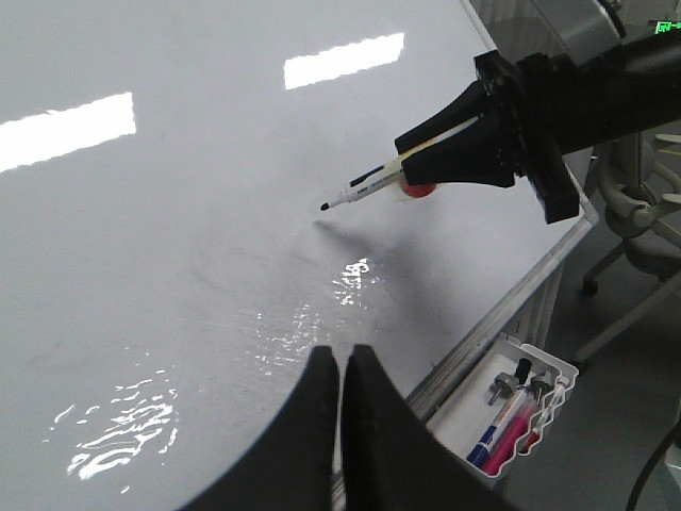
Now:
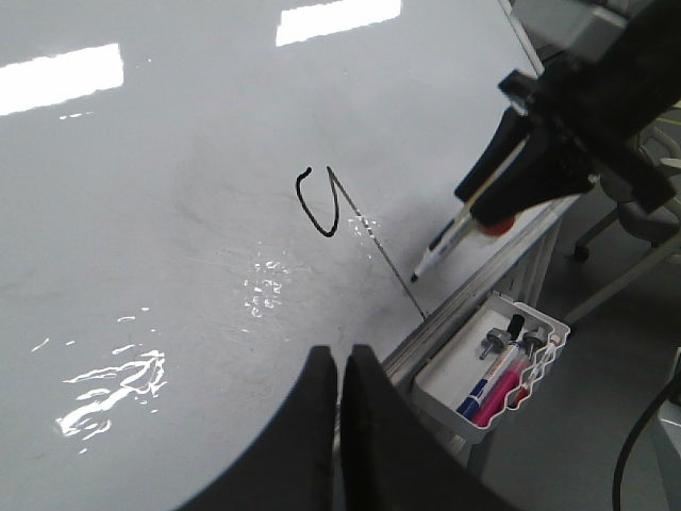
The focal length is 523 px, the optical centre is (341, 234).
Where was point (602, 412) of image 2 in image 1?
[619, 452]
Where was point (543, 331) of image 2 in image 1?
[550, 375]
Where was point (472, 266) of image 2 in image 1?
[476, 315]
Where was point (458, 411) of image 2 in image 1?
[467, 459]
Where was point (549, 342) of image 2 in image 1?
[557, 385]
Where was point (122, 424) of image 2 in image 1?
[141, 485]
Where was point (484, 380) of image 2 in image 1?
[493, 427]
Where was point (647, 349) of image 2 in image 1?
[661, 385]
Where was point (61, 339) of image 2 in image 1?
[84, 404]
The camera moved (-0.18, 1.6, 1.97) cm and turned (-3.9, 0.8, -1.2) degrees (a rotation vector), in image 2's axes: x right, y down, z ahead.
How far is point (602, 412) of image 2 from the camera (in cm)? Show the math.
Match in image 1: (619, 452)
Lens distortion: small
With the camera's turn undone = (619, 452) rotated by (3.9, -0.8, 1.2) degrees = (599, 415)
Parallax in x = 599 - 602 = -3 px, too small to triangulate
Estimated depth ~ 150.6 cm
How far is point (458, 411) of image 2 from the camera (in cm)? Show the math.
Match in image 1: (467, 459)
Lens distortion: small
With the camera's turn undone = (467, 459) rotated by (3.9, -0.8, 1.2) degrees = (452, 420)
Parallax in y = 420 - 411 = 9 px, too small to triangulate
Estimated depth ~ 54.3 cm
